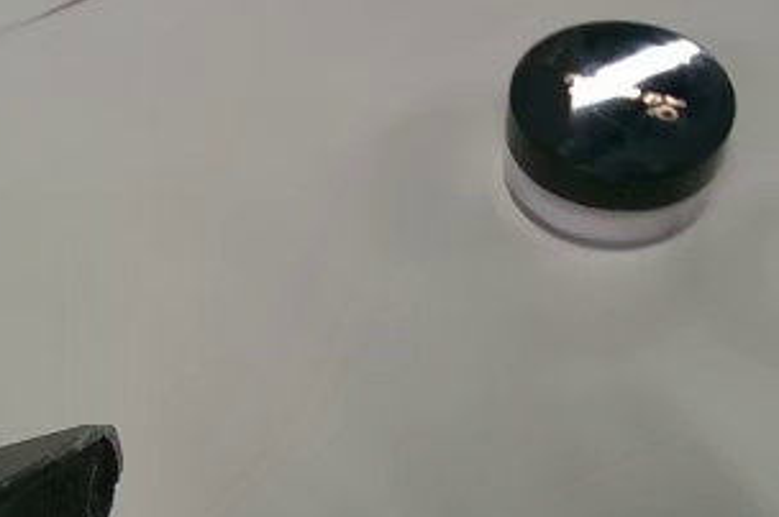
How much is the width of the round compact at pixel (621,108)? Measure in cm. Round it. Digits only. 5
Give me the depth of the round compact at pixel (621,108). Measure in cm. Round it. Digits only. 23
